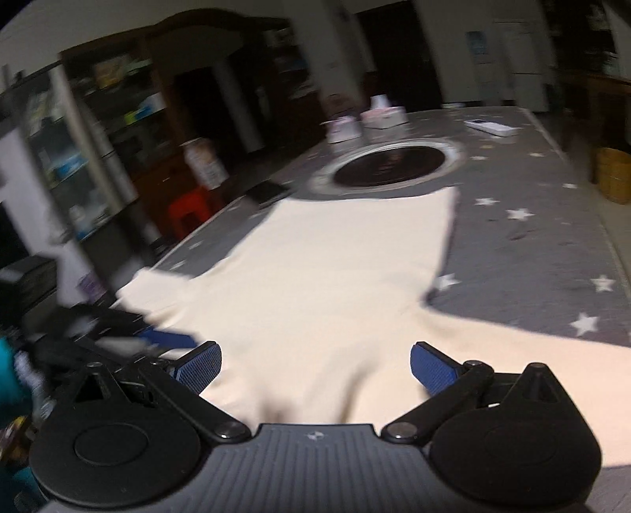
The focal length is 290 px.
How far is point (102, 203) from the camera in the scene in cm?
142.0

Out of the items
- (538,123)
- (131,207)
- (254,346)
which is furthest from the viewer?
(131,207)

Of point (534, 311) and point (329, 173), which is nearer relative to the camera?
point (534, 311)

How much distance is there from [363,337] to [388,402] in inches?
2.35

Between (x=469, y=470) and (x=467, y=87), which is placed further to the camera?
(x=467, y=87)

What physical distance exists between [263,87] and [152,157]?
2179 millimetres

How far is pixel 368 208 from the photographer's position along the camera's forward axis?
0.385m

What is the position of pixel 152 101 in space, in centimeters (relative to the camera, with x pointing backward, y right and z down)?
(-193.7, -141.7, -149.1)

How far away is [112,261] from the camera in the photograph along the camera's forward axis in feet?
5.483

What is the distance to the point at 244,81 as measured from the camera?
4085 mm

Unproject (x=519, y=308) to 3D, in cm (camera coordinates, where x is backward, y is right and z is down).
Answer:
(-18.7, 15.8, 2.7)

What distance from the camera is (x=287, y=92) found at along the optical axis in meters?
3.385

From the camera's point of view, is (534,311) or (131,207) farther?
(131,207)

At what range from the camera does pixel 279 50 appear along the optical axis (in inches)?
124.09

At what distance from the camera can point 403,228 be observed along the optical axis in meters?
0.315

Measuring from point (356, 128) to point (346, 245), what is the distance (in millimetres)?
635

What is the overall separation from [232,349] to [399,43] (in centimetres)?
515.6

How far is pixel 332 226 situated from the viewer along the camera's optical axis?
0.378 meters

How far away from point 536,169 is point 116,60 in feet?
9.762

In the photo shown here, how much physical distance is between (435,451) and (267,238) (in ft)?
1.282

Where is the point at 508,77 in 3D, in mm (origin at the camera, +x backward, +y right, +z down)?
(-2919, 2890, -2917)

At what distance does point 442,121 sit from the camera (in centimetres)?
71.8

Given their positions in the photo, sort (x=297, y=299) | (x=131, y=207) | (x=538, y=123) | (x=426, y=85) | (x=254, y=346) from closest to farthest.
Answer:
(x=254, y=346) → (x=297, y=299) → (x=538, y=123) → (x=131, y=207) → (x=426, y=85)
